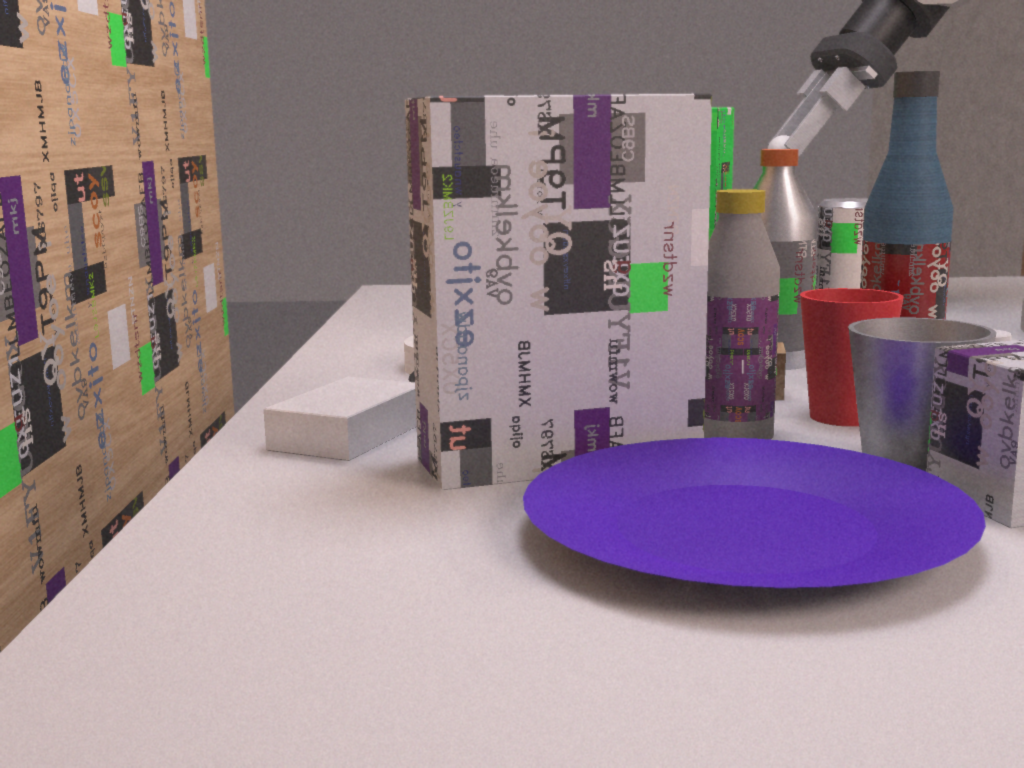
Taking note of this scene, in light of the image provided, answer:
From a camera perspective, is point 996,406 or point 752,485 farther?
point 752,485

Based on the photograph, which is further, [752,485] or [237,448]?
[237,448]

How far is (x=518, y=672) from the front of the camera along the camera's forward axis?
42.9cm

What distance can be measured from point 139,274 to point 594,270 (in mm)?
659

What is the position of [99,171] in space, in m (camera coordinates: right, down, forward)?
(-0.377, -0.194, 1.040)

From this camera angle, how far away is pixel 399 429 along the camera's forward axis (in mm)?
753

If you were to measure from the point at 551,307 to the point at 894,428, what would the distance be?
20.9 cm

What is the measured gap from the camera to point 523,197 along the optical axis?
619 millimetres

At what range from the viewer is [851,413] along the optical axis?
756mm

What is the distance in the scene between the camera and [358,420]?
70.5cm

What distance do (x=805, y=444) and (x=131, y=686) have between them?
1.302 ft

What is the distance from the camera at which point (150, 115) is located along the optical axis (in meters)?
1.184

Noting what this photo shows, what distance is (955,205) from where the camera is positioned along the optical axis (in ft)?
15.837

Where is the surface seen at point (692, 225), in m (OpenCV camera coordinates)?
(0.103, -0.091, 0.652)

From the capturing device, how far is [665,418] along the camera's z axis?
2.208 feet
